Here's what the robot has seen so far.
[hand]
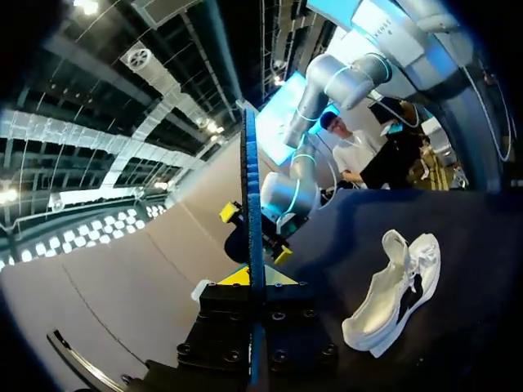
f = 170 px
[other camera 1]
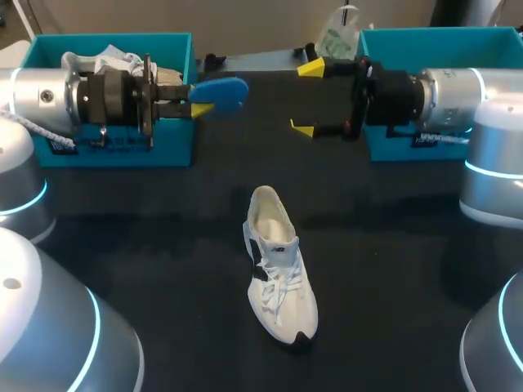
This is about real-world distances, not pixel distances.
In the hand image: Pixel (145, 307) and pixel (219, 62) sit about 19.3 feet from each other.
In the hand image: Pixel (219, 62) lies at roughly 12.7 feet from the camera.
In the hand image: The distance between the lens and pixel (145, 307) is 4.1 feet.
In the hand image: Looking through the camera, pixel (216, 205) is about 8.7 feet away.
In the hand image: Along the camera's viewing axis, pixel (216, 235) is 9.1 feet out.
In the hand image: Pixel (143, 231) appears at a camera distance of 7.0 feet.
